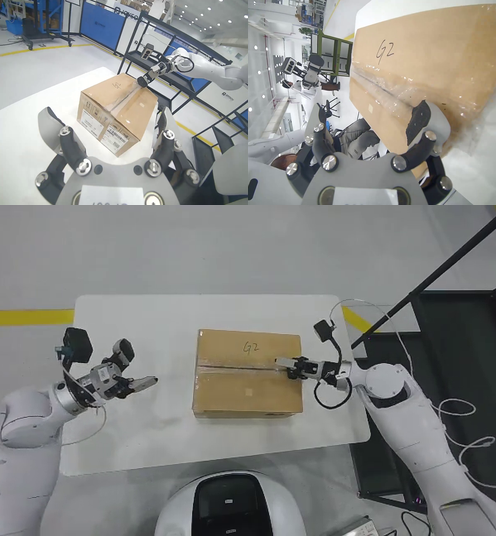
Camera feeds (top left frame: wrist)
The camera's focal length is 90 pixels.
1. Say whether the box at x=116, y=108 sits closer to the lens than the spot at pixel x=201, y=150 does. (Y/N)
Y
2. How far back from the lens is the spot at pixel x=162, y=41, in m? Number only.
2.447
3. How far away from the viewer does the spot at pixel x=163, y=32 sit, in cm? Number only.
242.1
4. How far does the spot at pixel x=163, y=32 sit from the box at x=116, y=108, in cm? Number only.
315.2
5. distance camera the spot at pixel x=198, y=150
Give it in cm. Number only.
137.8
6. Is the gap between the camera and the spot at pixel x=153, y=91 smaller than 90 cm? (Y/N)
N
